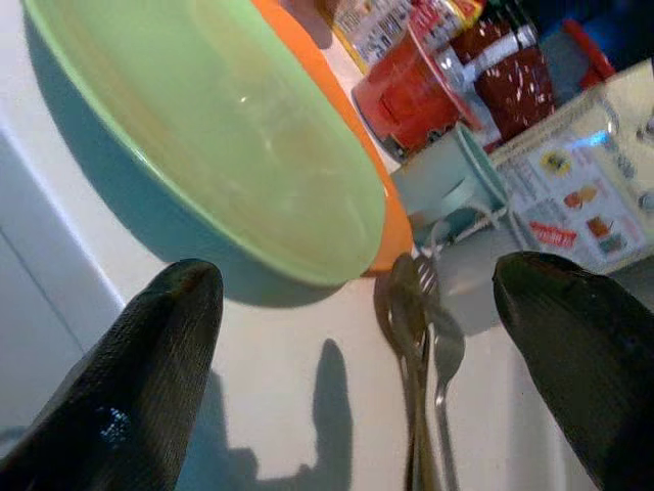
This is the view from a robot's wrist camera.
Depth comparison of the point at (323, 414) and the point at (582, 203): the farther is the point at (582, 203).
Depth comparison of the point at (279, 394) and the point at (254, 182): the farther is the point at (254, 182).
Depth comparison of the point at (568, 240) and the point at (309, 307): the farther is the point at (568, 240).
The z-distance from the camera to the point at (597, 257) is 0.383 m.
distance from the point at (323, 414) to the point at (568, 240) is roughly 0.325 m
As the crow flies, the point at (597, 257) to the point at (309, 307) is 0.319 m.
